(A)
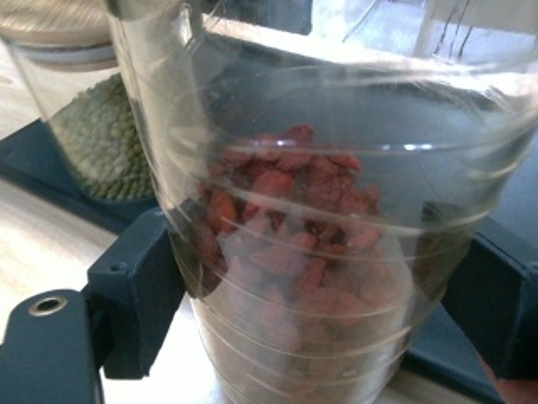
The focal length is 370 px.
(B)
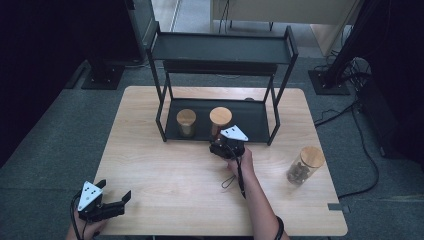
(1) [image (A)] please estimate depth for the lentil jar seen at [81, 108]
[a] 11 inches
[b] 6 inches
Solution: [b]
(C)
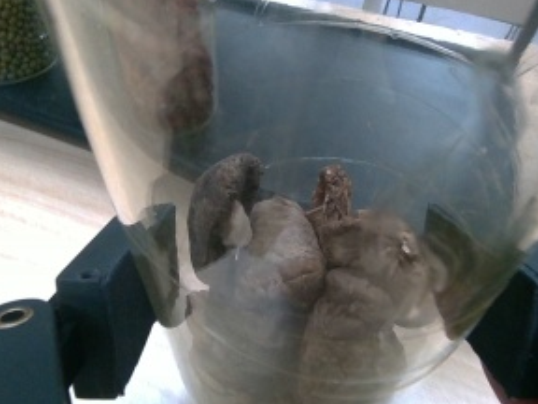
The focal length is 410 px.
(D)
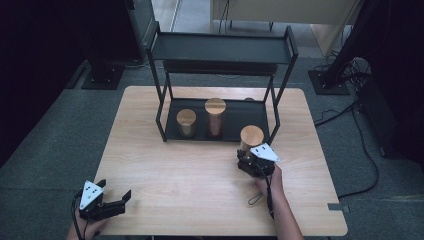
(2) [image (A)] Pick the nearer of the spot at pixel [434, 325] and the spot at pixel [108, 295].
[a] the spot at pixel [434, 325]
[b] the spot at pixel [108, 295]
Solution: [b]
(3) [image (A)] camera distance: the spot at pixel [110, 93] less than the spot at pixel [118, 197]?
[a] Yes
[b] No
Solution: [a]
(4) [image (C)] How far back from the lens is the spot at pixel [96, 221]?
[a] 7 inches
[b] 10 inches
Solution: [a]
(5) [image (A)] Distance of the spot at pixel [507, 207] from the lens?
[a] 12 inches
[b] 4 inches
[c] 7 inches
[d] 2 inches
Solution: [c]
